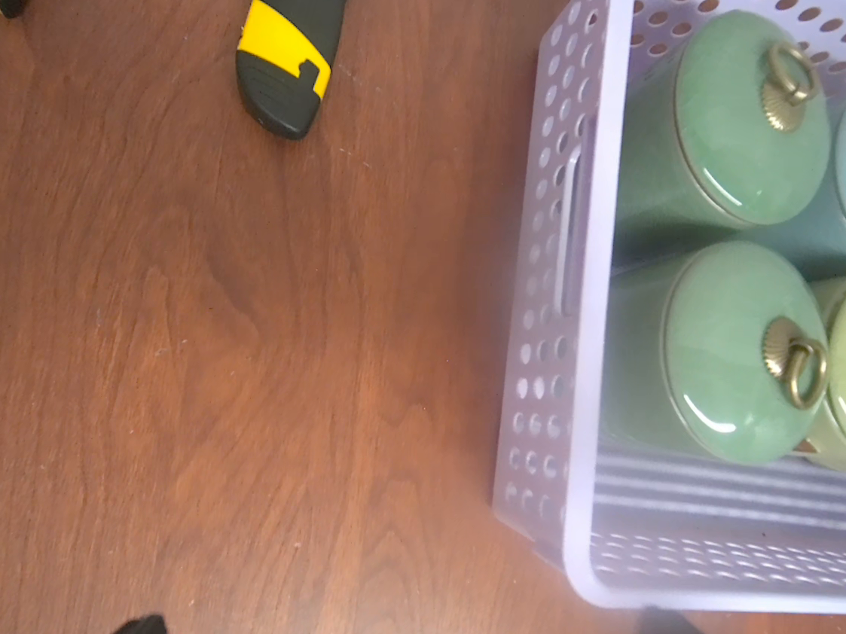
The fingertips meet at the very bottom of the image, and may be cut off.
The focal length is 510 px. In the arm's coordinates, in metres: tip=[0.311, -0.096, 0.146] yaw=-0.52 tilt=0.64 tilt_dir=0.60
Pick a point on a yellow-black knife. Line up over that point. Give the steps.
Yellow-black knife: pixel (304, 13)
Spot straight below the gripper: (314, 494)
Offset right in the picture ≈ -0.011 m
Offset up in the picture ≈ 0.192 m
Picture right, in the arm's axes = (cos(yaw), sin(yaw)) = (cos(-0.52), sin(-0.52)) = (0.868, -0.497)
Picture up, in the arm's axes = (-sin(yaw), cos(yaw)) = (0.497, 0.868)
Move = offset right * picture right + offset up * picture up = -0.011 * (0.868, -0.497) + 0.192 * (0.497, 0.868) = (0.086, 0.172) m
Target = tip + move = (0.311, -0.096) + (0.086, 0.172) = (0.397, 0.076) m
Distance to move = sqrt(0.086^2 + 0.172^2) = 0.192 m
Lined up before moving (within 0.02 m)? 0.192 >= 0.02, so no
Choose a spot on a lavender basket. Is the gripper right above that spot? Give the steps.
Lavender basket: pixel (579, 271)
Spot straight below the gripper: (314, 494)
Offset right in the picture ≈ 0.081 m
Offset up in the picture ≈ 0.081 m
Picture right, in the arm's axes = (cos(yaw), sin(yaw)) = (cos(-0.52), sin(-0.52)) = (0.868, -0.497)
Picture up, in the arm's axes = (-sin(yaw), cos(yaw)) = (0.497, 0.868)
Move = offset right * picture right + offset up * picture up = 0.081 * (0.868, -0.497) + 0.081 * (0.497, 0.868) = (0.111, 0.030) m
Target = tip + move = (0.311, -0.096) + (0.111, 0.030) = (0.422, -0.066) m
Distance to move = sqrt(0.111^2 + 0.030^2) = 0.115 m
Lined up (within 0.02 m)? 0.115 >= 0.02, so no
